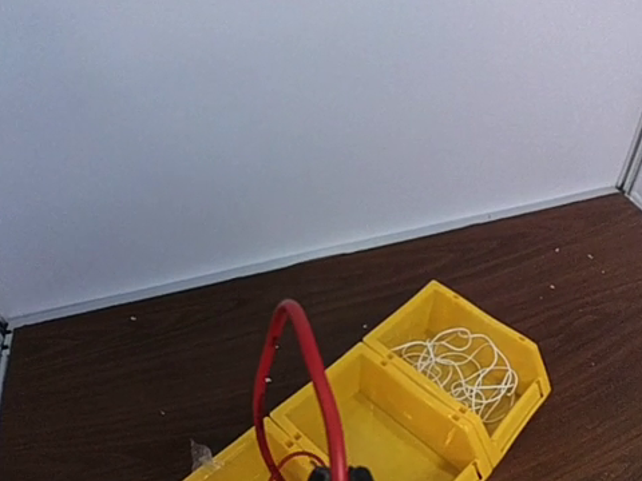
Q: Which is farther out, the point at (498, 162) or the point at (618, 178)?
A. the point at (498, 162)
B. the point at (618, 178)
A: B
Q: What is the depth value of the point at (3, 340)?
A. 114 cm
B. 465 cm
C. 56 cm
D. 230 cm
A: C
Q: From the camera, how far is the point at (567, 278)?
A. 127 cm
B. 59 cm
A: B
